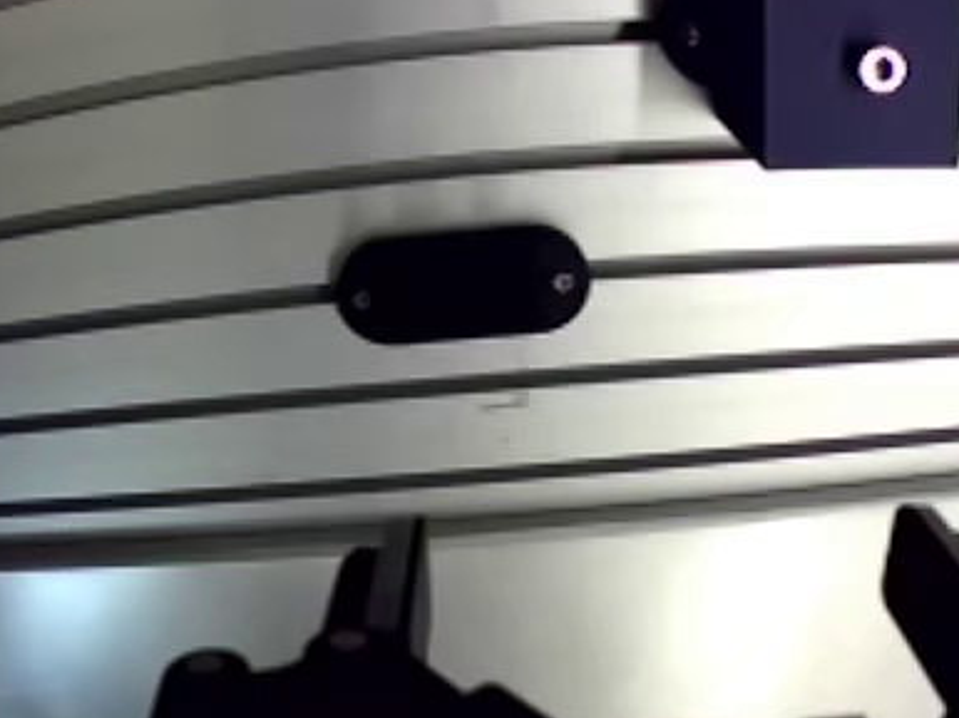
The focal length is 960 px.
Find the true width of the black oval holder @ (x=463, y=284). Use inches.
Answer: approximately 1.8 inches
